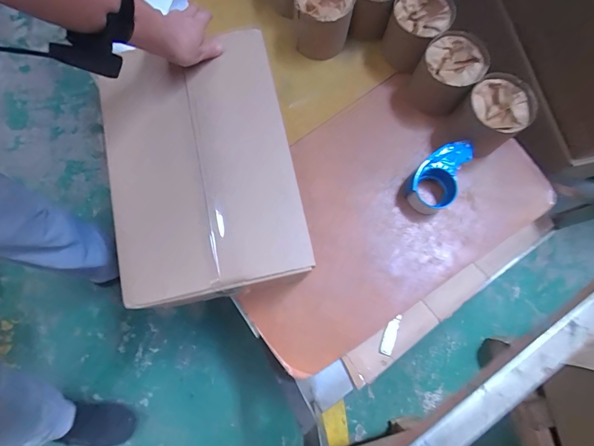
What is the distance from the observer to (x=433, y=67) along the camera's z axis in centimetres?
68.6

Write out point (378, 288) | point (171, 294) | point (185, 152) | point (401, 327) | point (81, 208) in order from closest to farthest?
point (171, 294)
point (185, 152)
point (378, 288)
point (401, 327)
point (81, 208)

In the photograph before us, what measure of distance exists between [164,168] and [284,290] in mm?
304

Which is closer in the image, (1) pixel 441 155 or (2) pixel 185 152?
(2) pixel 185 152

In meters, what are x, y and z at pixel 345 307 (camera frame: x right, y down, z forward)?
(0.091, 0.158, 0.657)

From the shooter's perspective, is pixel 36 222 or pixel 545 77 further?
pixel 545 77

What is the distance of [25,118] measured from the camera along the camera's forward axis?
1.03m

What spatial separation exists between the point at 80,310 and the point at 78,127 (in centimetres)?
52.1

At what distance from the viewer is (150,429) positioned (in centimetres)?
84.5

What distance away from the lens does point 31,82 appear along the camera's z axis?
105.4 cm

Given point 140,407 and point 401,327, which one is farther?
point 140,407

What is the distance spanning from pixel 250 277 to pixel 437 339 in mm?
645

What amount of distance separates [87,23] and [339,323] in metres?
0.57

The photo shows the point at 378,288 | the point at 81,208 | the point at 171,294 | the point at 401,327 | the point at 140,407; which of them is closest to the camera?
the point at 171,294

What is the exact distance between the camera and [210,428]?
85.1 centimetres

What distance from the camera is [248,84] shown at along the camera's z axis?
0.56 m

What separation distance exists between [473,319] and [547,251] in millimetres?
297

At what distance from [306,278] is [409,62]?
509mm

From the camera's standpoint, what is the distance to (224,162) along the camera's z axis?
0.54 metres

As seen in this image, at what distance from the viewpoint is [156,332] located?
2.931ft

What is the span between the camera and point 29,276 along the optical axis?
925 millimetres

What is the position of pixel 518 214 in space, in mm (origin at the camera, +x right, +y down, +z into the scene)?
(428, -16, 677)

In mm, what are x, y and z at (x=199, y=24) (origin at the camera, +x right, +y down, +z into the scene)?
(-150, -306, 542)
